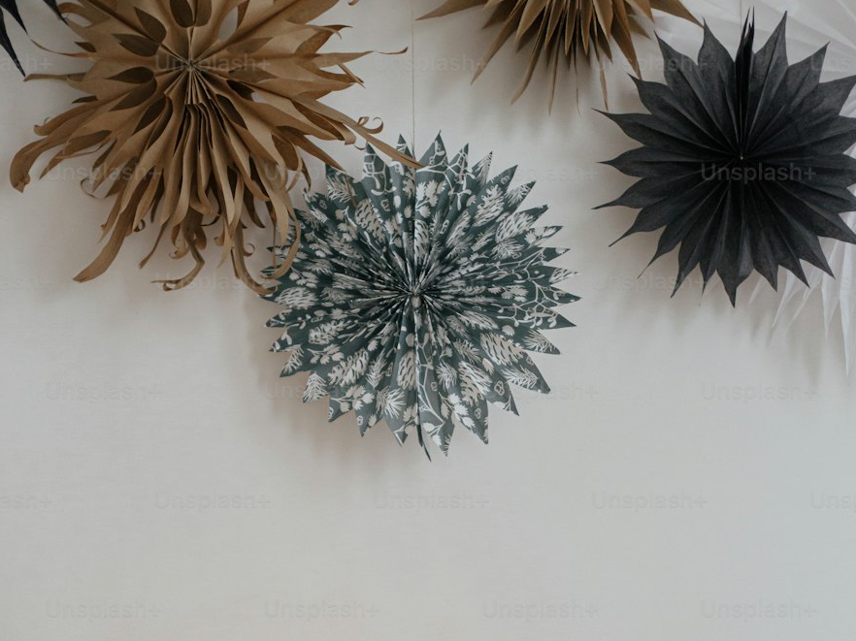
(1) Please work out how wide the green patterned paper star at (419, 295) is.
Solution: about 0.37 metres
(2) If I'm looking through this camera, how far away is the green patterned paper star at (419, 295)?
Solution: about 2.18 metres
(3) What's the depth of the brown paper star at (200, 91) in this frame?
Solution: about 2.09 metres
